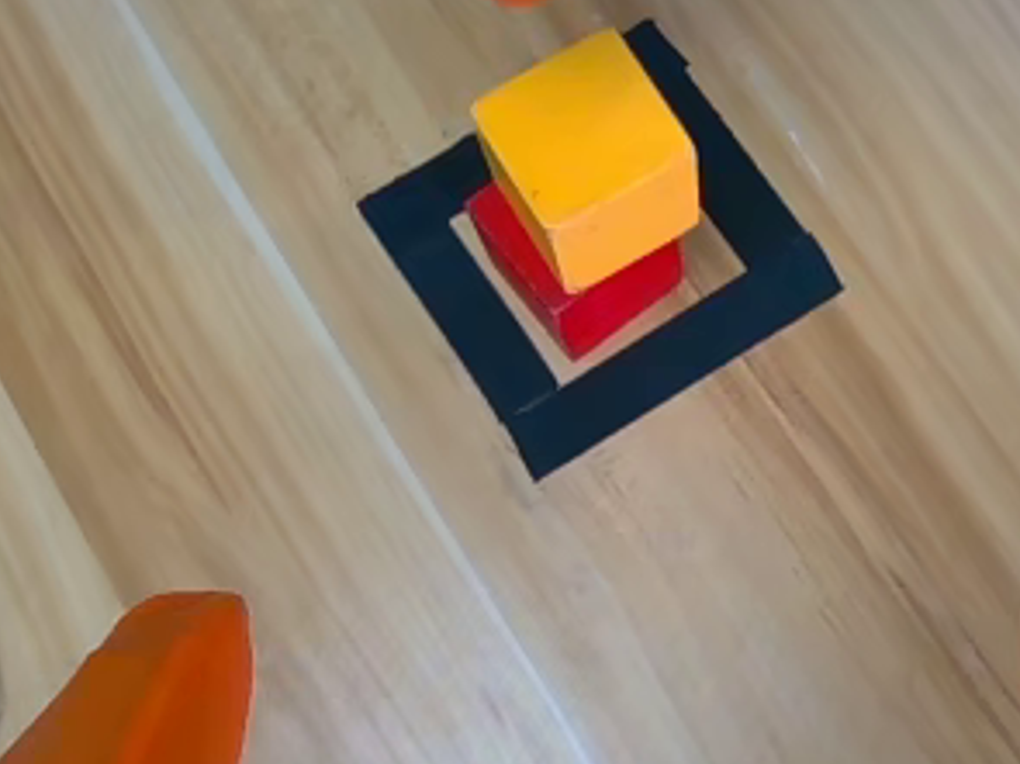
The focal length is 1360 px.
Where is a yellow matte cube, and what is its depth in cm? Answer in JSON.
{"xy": [592, 153], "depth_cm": 30.7}
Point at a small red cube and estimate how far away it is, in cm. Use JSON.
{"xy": [592, 323], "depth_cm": 37.1}
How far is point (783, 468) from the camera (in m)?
0.373
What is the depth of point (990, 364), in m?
0.371
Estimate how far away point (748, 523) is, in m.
0.371
